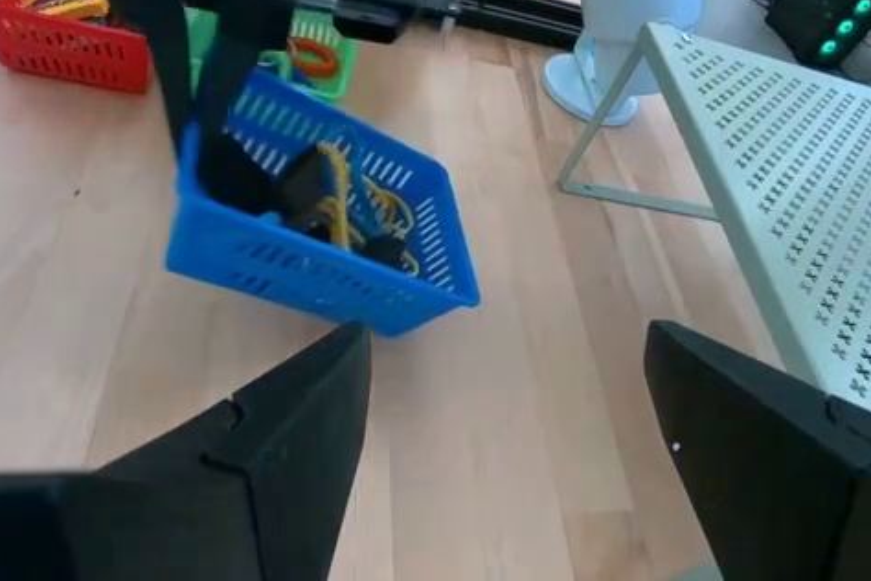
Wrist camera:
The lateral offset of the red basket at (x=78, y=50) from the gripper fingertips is 264 mm to the left.
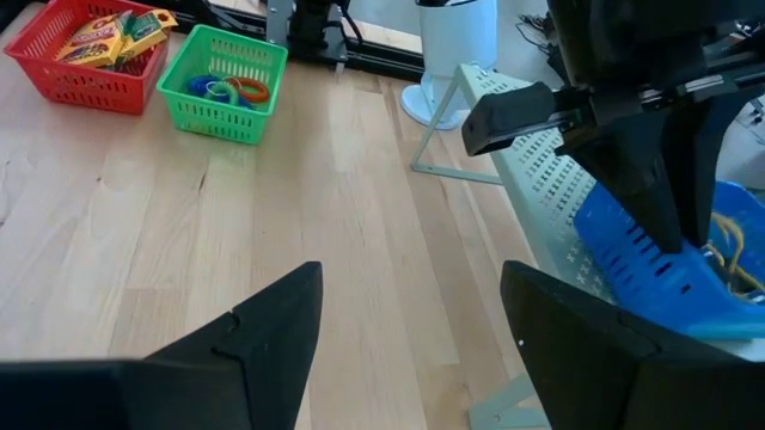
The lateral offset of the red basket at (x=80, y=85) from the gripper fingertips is 314 mm to the left.
